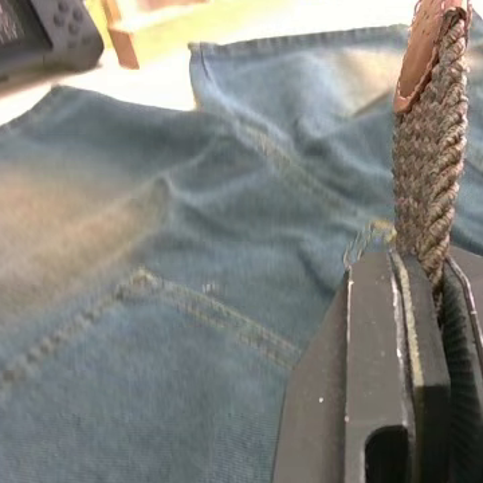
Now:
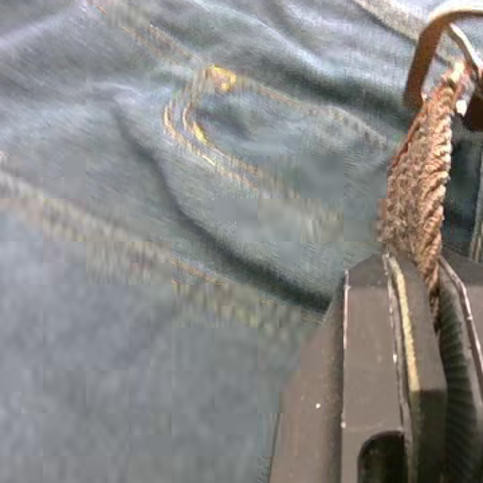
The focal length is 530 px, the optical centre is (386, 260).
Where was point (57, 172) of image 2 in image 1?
[259, 303]
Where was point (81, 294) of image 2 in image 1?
hidden
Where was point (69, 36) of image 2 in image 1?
[260, 193]
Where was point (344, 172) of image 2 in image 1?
out of view
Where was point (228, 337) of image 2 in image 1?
hidden
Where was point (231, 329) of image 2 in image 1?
hidden
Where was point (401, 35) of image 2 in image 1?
out of view
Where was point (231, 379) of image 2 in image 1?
out of view
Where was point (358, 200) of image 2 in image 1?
out of view
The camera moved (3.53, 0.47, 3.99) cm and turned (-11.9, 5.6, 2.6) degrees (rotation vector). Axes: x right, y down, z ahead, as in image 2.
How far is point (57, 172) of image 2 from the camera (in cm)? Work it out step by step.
Same point in image 1: (259, 303)
Lens distortion: too large to triangulate
Estimated depth ≈ 17.4 cm
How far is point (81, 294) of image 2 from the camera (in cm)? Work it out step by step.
Same point in image 1: hidden, so can't triangulate
Estimated depth ≈ 15.0 cm
